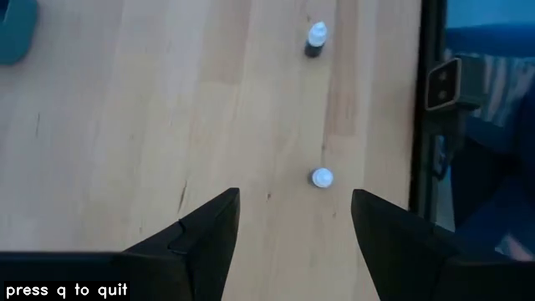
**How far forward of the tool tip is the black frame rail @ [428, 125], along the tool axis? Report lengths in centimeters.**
18.0 cm forward.

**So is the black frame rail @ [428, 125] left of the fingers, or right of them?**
Right, that's it.

